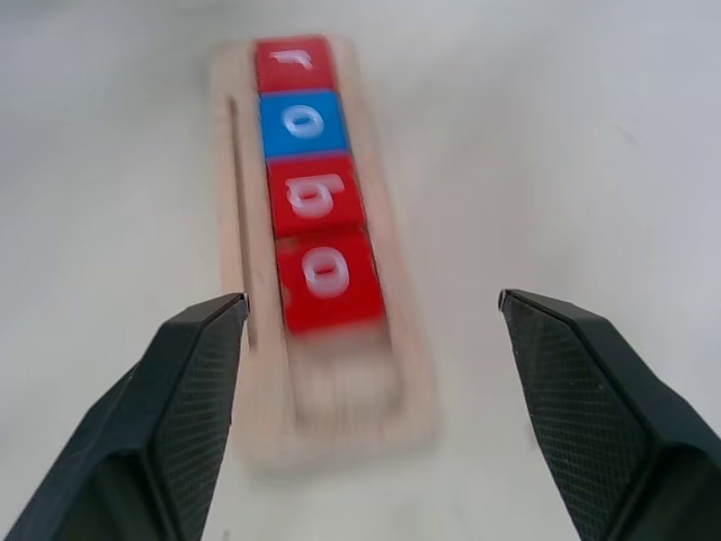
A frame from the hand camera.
[request] How far is pixel (312, 222) from where the picture was taken (millimetres)?
[reply] About 159 millimetres.
[request] Note to self: check how much farther pixel (393, 245) is from the camera than pixel (539, 352). I need it in millimetres.
[reply] About 76 millimetres.
[request] In this picture, how far from the camera is pixel (272, 268) (millimetres)?
[reply] About 155 millimetres.
[request] How far away from the viewer does pixel (391, 269) sit (millimetres)?
[reply] About 156 millimetres.
